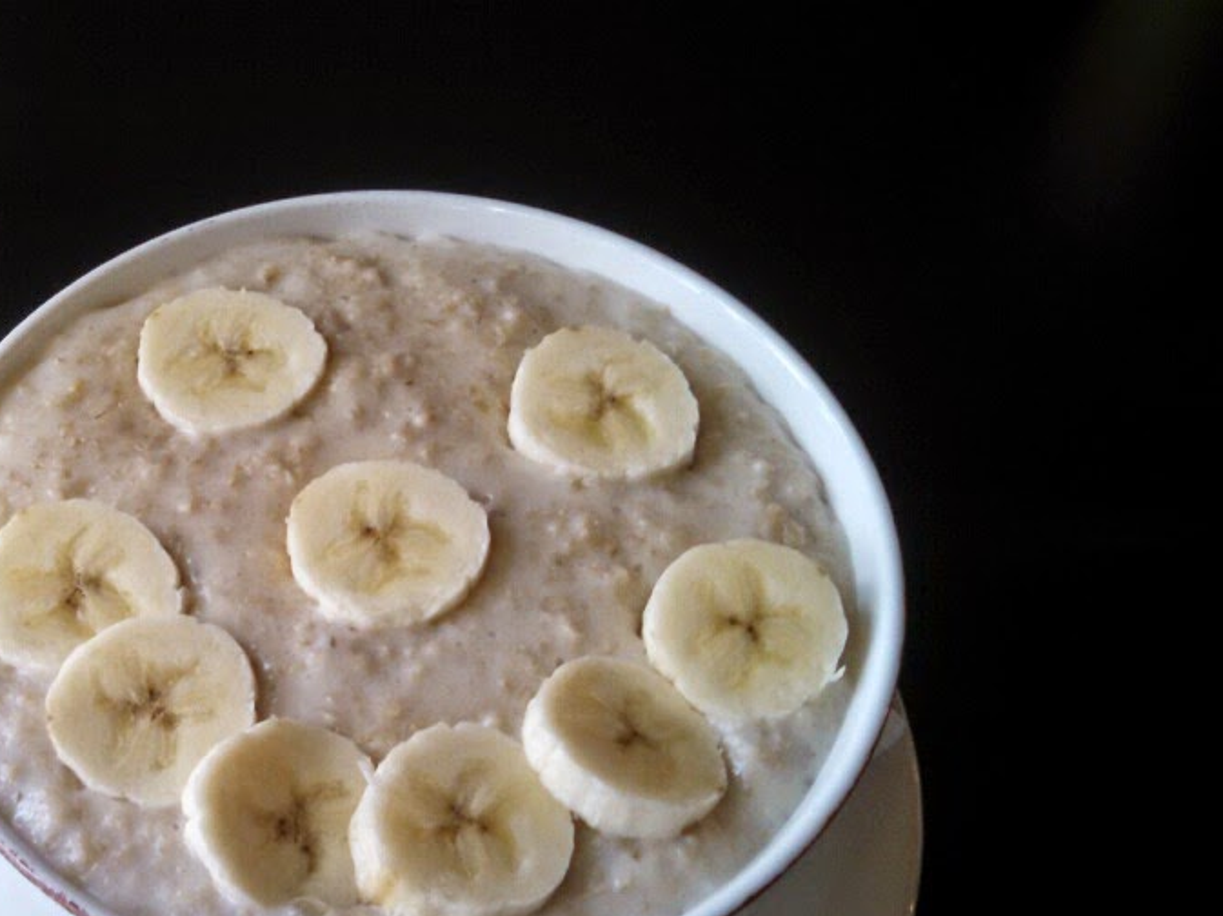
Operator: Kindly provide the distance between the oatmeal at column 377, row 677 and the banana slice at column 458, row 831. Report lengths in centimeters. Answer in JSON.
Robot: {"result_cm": 2.8}
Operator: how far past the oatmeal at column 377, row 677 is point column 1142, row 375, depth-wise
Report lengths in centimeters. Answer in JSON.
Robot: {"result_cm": 12.3}
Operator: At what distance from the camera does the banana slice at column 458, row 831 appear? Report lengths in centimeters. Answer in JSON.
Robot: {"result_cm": 36.0}
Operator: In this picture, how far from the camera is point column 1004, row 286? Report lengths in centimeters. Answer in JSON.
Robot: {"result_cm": 51.5}
